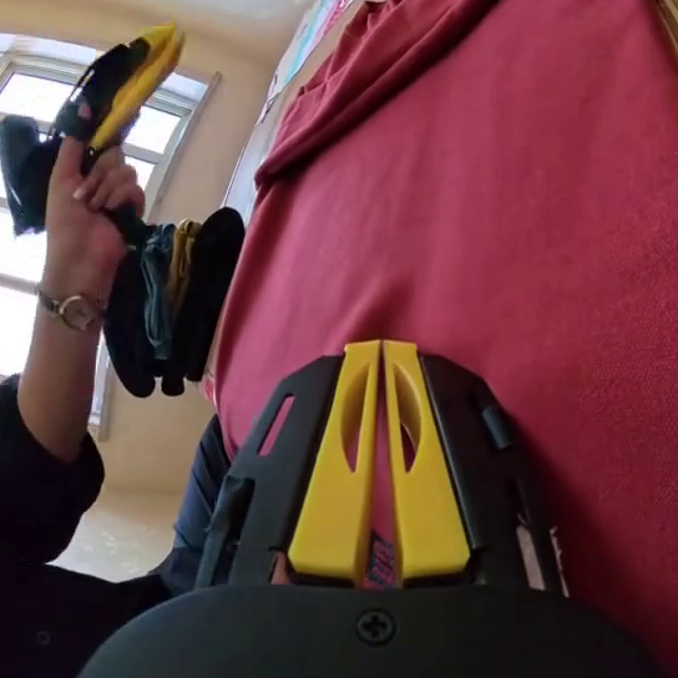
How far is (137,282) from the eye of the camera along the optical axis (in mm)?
653

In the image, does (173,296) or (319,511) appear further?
(173,296)

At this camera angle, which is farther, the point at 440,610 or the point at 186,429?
the point at 186,429

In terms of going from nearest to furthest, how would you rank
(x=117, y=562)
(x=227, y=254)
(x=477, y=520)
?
(x=477, y=520), (x=227, y=254), (x=117, y=562)

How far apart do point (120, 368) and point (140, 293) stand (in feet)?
0.567

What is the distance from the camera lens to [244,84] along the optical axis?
154.7 cm

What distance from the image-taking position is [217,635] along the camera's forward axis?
42 millimetres

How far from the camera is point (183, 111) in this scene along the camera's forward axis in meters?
1.646

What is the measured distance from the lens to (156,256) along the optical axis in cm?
64.5

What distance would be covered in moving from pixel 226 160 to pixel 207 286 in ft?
3.972

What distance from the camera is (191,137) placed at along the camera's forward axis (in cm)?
149.0

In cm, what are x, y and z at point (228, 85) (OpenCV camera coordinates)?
(-60.3, -130.9, 151.8)

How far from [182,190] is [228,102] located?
52.4cm

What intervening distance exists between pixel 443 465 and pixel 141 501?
189.2 centimetres

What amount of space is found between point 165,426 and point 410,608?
179.9cm

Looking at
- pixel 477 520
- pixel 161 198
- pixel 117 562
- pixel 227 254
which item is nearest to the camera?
pixel 477 520

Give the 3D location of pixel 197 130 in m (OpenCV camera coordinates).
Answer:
(-0.716, -1.022, 1.497)

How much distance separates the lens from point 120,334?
67.2 cm

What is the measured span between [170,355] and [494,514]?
750mm

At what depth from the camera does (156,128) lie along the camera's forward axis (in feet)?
5.317

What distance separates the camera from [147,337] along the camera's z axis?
0.683 m

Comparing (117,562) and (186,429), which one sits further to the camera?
(186,429)

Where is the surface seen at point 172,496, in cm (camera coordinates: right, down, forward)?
(-88.1, 79.5, 160.4)
